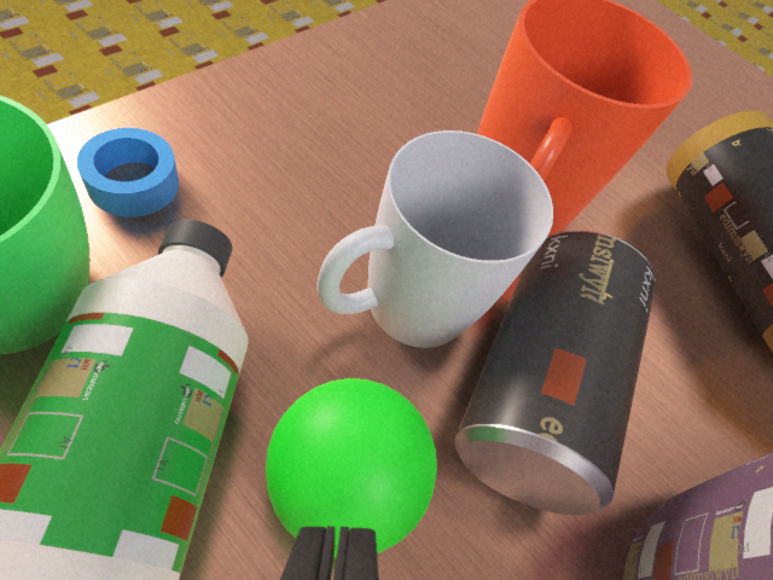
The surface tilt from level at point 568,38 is 88°.
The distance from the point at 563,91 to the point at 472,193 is 0.06 m.
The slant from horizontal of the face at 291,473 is 50°.
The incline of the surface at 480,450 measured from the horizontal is 90°.
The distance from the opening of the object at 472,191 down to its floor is 0.09 m.
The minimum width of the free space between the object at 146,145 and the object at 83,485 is 0.04 m.
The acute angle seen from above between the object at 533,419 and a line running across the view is 65°.
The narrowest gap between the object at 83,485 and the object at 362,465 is 0.02 m.
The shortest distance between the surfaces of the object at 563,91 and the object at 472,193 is 0.01 m.
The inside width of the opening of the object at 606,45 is 0.09 m.
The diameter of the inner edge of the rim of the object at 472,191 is 0.07 m.
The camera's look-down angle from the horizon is 57°.
